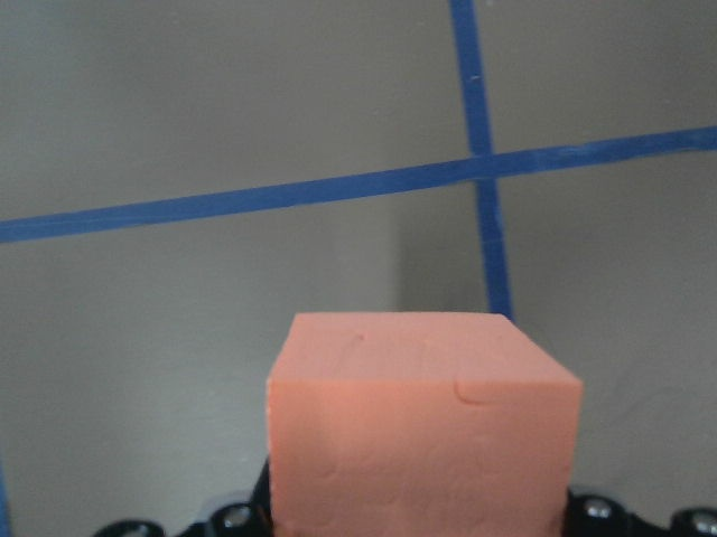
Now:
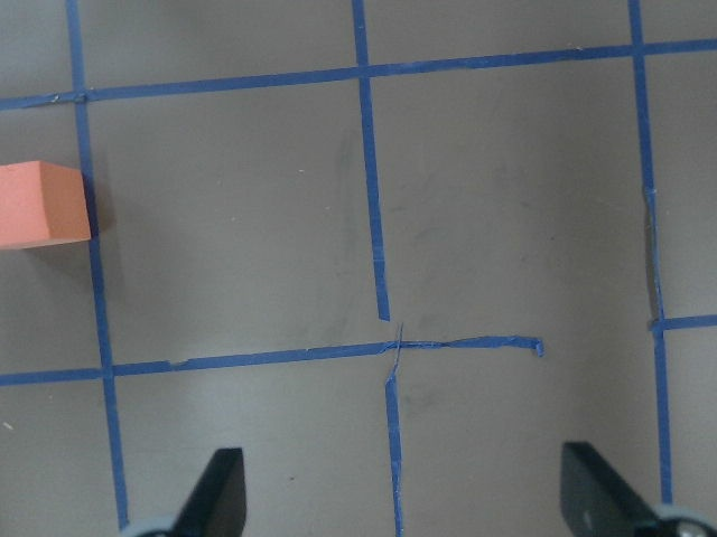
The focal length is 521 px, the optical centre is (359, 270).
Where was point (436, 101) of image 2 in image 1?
[632, 218]
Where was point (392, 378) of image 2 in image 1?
out of view
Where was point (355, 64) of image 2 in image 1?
[470, 153]
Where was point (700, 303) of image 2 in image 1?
out of view
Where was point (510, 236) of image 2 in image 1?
out of view
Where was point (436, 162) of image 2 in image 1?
[634, 341]
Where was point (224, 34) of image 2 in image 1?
[206, 106]
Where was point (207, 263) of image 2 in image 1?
out of view
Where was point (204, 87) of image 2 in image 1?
[172, 211]
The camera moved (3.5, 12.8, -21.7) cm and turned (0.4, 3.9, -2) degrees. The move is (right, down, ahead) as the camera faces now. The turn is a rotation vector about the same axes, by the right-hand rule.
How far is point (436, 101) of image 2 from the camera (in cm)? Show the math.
Match in image 1: (632, 218)
Lens distortion: small
With the camera's turn undone = (632, 218) rotated by (-0.4, -3.9, 2) degrees = (590, 232)
Shift in x = 590 - 436 = 154 px
Pixels from centre = 590 - 359 = 231 px
Depth = (focal length * move right - pixels from centre * move ahead) / shift = (521 * 3.5 - 231 * (-21.7)) / 154 = (1823.5 - (-5012.7)) / 154 = 6836.2 / 154 = 44.4 cm
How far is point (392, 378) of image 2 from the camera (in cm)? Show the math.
Match in image 1: out of view, so can't triangulate
Depth ≈ 45.4 cm
